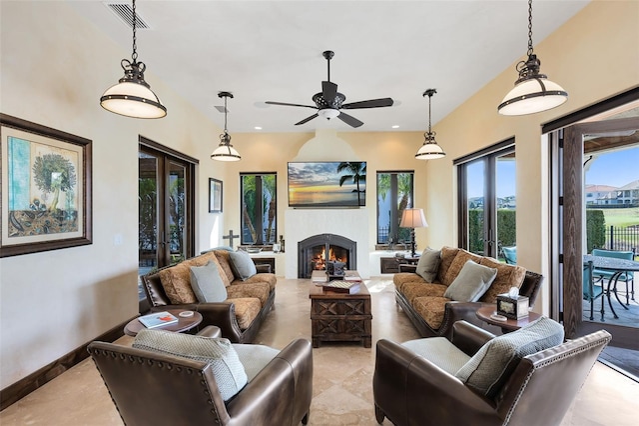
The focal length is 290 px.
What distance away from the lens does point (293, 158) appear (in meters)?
6.95

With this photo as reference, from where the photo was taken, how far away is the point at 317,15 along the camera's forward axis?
278 cm

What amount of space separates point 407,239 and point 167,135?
5.50 meters

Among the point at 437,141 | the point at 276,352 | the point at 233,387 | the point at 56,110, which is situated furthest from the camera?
the point at 437,141

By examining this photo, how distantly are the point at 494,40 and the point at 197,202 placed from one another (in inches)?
203

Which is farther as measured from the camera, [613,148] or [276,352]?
[613,148]

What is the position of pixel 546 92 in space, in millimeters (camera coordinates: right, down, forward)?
(1567, -830, 1982)

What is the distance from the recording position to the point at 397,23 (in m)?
2.91

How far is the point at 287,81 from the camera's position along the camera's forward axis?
4.16 meters

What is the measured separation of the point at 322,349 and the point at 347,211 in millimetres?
3661

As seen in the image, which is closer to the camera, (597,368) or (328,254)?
(597,368)

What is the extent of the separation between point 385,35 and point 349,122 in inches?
47.6

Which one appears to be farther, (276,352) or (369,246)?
(369,246)

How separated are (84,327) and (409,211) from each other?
4.84m

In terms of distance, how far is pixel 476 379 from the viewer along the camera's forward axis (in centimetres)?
141

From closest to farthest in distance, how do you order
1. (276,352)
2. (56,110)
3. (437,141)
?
(276,352) → (56,110) → (437,141)

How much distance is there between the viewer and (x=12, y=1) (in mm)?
2240

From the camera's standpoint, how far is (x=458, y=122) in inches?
208

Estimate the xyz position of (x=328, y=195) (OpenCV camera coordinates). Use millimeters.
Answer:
(214, -395, 6496)

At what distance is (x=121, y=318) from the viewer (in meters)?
3.39

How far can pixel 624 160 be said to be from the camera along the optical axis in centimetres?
297

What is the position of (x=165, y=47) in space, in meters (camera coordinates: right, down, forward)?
(-1.78, -1.90, 3.31)

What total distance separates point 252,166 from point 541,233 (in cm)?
570
